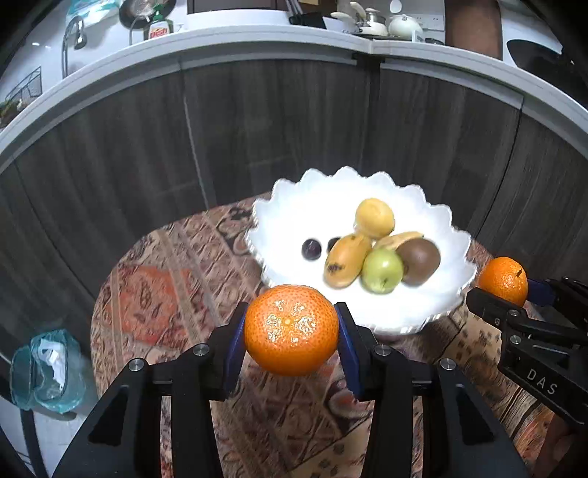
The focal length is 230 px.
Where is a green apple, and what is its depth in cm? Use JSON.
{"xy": [382, 270], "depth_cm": 22.9}
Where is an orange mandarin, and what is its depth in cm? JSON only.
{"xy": [290, 329], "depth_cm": 8.9}
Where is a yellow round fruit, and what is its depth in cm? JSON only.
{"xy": [374, 217], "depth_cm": 29.0}
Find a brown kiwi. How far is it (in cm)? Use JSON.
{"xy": [419, 261], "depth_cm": 23.2}
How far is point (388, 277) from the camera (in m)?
0.230
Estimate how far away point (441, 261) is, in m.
0.256
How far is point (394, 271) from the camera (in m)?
0.229
